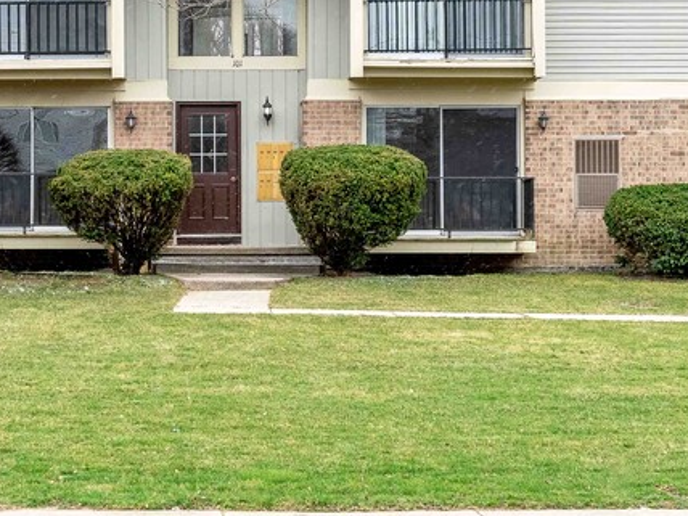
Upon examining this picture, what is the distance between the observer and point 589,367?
12896 millimetres

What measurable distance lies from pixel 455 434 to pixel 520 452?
0.66 meters

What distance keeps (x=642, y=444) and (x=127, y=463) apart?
3535mm

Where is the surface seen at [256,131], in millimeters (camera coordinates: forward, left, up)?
(21826, 1368, 1982)

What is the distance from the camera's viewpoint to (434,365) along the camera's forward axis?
12829mm

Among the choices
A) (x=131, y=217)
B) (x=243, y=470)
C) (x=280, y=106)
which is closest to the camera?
(x=243, y=470)

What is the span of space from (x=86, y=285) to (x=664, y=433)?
960 cm

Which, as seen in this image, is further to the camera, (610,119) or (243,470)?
(610,119)

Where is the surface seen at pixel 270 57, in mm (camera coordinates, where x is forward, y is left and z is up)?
(21869, 1146, 3150)

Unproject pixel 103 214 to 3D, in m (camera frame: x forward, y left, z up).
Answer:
(18.40, 3.17, 0.57)

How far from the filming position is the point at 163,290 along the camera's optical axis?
17.7m

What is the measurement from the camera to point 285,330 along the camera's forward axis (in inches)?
575

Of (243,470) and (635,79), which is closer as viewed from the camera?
(243,470)

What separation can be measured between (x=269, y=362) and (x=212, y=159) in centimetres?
949

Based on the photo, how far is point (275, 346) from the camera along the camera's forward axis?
535 inches

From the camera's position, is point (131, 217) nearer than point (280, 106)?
Yes

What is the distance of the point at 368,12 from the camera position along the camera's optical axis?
21.1 m

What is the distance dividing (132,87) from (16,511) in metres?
14.2

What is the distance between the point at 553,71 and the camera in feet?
71.7

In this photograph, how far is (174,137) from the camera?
2153 centimetres

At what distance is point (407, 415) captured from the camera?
35.1ft

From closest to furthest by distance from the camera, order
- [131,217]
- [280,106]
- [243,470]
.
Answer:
[243,470]
[131,217]
[280,106]

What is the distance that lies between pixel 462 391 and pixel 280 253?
10.3 meters
